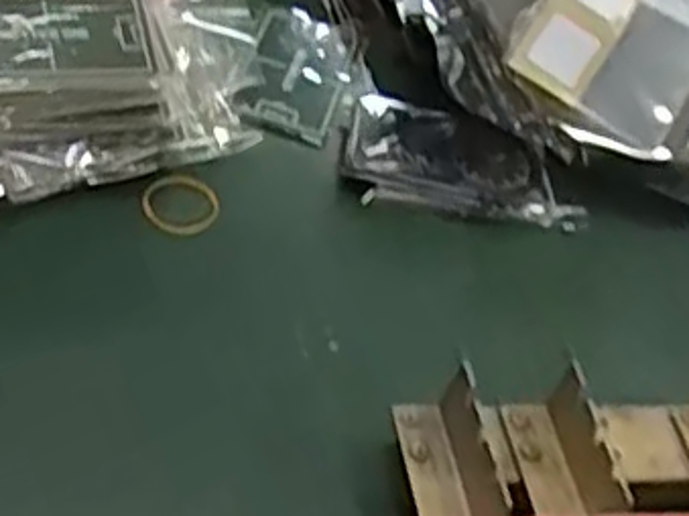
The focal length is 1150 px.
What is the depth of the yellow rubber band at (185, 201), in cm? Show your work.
Endpoints: (140, 207), (220, 207)
True span ≈ 3.5 cm
Apparent span = 220 − 140 = 80 px
Distance = focal length × true span ÷ apparent span = 1150 × 3.5 ÷ 80 = 50.3 cm
